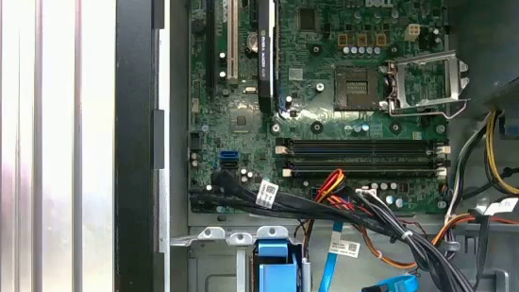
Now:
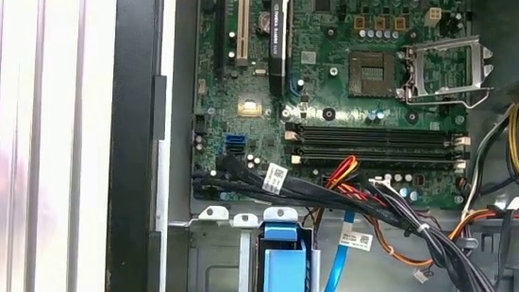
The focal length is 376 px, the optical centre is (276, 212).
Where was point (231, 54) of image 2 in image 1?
[222, 73]
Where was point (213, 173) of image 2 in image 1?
[209, 187]
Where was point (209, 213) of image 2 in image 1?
[207, 233]
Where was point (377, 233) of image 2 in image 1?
[366, 239]
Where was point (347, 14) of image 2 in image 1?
[331, 32]
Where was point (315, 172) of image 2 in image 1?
[305, 183]
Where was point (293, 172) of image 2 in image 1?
[285, 184]
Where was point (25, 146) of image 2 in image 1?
[27, 167]
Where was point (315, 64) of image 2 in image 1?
[302, 80]
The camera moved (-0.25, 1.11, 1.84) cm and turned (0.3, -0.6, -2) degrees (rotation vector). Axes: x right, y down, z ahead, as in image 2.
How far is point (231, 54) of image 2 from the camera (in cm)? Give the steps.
Match in image 1: (222, 73)
Lens distortion: small
Without the rotation = (222, 73) rotated by (-0.3, 0.6, 2) degrees = (231, 74)
Disparity in y = 74 - 54 = 20 px
Pixels from centre = 74 - 212 = -138 px
Depth = (focal length · move down - pixels from centre · move ahead) / disparity = (376 · 1.11 - (-138) · 1.84) / 20 = (417.36 - (-253.92)) / 20 = 671.28 / 20 = 33.6 cm
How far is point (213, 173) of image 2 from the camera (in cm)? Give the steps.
Match in image 1: (209, 187)
Lens distortion: small
Without the rotation = (209, 187) rotated by (-0.3, 0.6, 2) degrees = (214, 187)
Disparity in y = 187 - 173 = 14 px
Pixels from centre = 187 - 212 = -25 px
Depth = (focal length · move down - pixels from centre · move ahead) / disparity = (376 · 1.11 - (-25) · 1.84) / 14 = (417.36 - (-46)) / 14 = 463.36 / 14 = 33.1 cm
